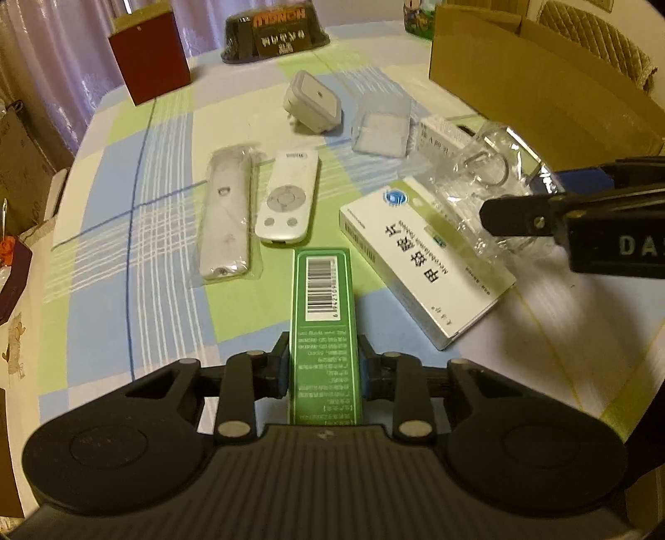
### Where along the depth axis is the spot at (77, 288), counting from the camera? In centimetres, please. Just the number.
22.6

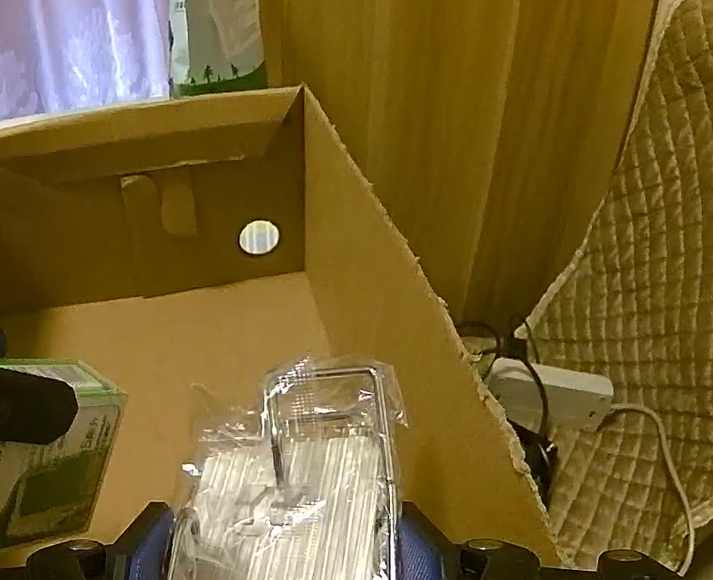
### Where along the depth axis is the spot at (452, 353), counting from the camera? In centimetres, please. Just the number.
18.1

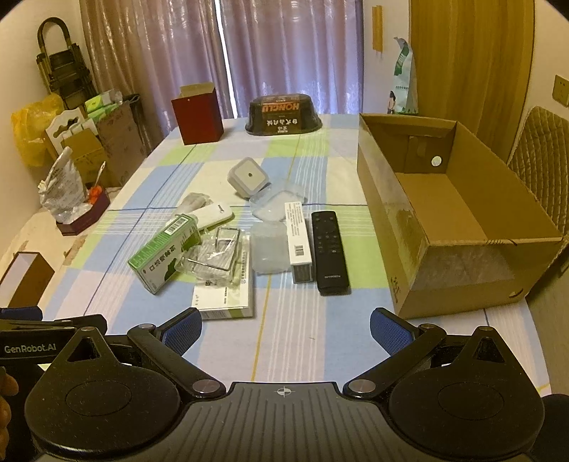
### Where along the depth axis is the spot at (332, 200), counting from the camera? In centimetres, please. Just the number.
46.1

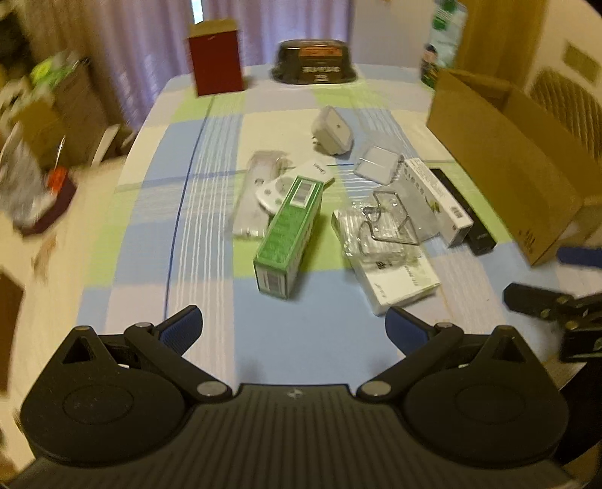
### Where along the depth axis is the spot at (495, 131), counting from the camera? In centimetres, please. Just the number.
29.8

